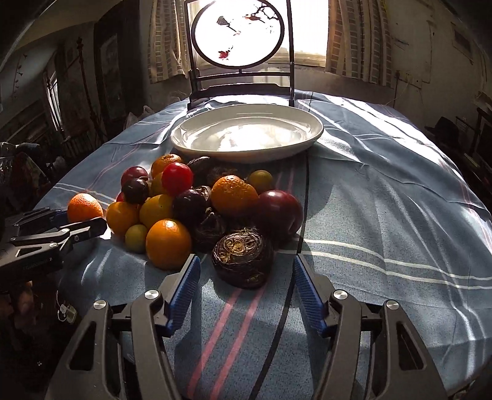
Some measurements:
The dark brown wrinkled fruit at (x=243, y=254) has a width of 0.04 m.
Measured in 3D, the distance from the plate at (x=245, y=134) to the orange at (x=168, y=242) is 0.26 m.
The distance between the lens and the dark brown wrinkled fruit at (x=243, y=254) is 0.12 m.
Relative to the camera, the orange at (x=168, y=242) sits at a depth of 0.12 m.
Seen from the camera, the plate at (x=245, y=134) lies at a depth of 0.32 m.
